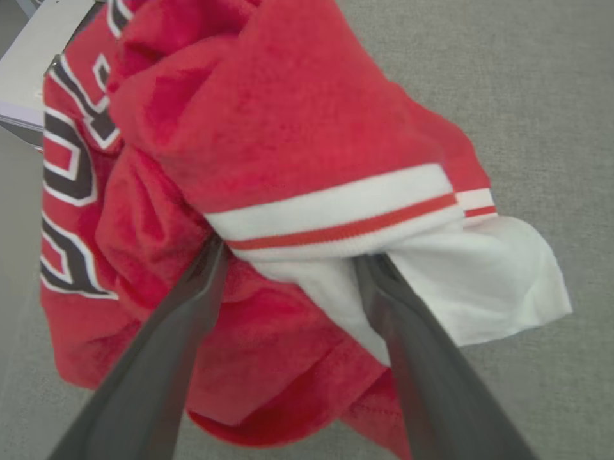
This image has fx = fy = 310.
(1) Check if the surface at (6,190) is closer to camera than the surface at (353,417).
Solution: no
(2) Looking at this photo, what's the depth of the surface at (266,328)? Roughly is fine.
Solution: The depth is 10 centimeters.
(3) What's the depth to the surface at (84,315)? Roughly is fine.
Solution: Depth: 10 centimeters.
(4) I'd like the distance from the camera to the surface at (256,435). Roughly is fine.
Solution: 11 centimeters or so.
